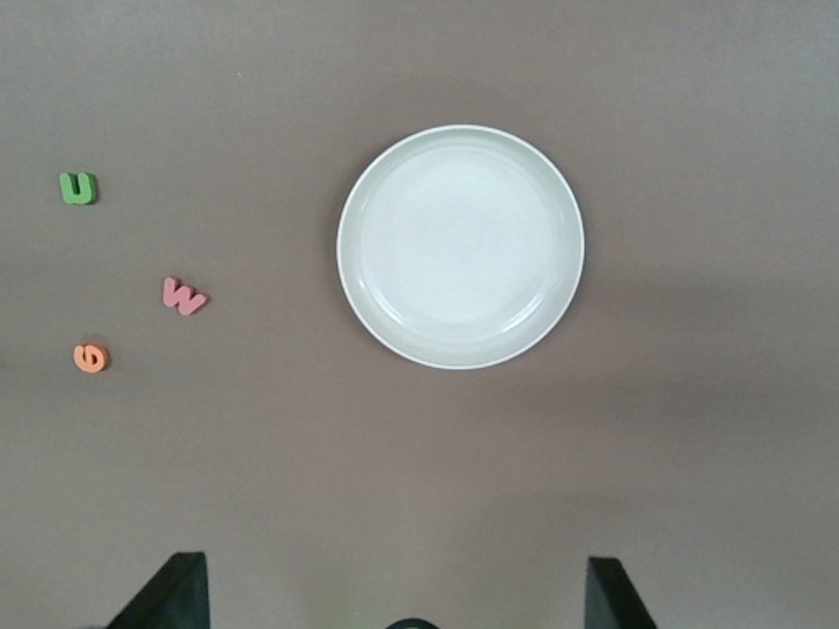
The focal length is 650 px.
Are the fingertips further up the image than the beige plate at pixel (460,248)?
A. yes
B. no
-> B. no
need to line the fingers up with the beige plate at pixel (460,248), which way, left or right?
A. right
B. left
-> A. right
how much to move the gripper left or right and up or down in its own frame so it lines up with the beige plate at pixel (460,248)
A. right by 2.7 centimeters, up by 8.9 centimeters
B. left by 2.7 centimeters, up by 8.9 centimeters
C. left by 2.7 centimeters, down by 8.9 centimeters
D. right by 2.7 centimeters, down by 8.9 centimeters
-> A. right by 2.7 centimeters, up by 8.9 centimeters
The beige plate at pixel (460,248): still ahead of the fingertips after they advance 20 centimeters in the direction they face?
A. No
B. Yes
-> B. Yes
